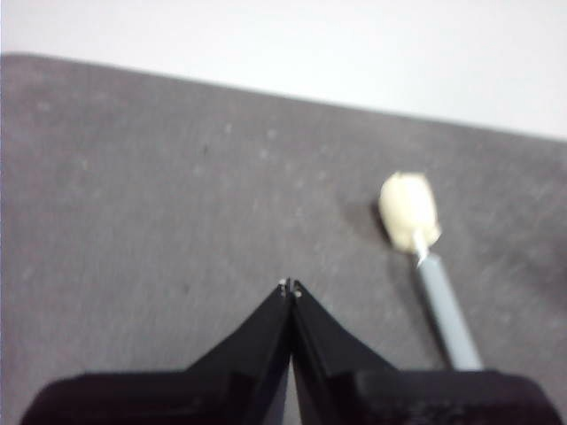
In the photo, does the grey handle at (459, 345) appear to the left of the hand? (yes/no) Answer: No.
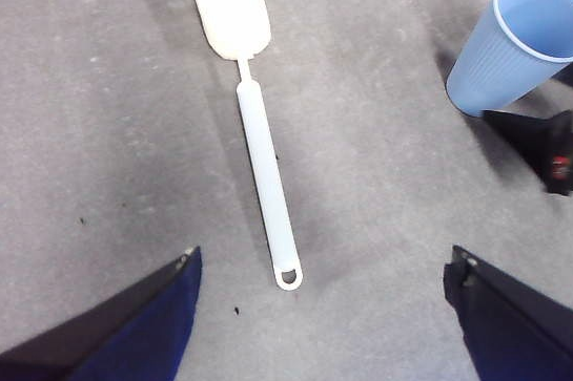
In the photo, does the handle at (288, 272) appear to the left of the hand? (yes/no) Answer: Yes.
